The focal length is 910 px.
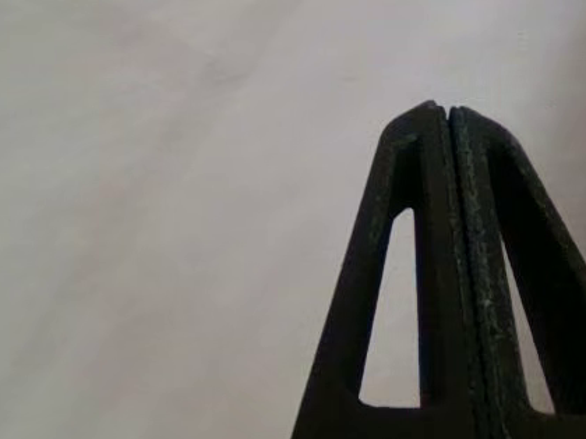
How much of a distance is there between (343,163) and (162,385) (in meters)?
0.13

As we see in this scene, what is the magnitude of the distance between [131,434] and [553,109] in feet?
0.77

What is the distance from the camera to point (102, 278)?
389 millimetres

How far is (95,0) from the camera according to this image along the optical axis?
345 mm

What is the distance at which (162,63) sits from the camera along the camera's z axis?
355 mm

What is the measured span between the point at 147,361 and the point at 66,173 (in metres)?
0.09

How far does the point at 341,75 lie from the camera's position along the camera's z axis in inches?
14.21

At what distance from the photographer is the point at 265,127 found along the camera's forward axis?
36.7 centimetres

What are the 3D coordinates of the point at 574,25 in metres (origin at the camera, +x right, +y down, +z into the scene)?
(0.114, -0.079, 0.358)

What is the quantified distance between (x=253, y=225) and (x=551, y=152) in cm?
13.0

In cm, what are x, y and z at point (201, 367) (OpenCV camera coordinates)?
(-3.9, 6.5, 40.8)

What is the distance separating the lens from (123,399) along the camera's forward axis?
411 mm

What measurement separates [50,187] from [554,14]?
0.21 meters

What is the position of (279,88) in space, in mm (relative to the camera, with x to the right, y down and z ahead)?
(-5, -52, 362)

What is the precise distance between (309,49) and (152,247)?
105 millimetres

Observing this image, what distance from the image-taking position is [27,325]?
0.40 m

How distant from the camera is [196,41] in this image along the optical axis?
352 mm

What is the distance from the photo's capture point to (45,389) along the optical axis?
407 millimetres
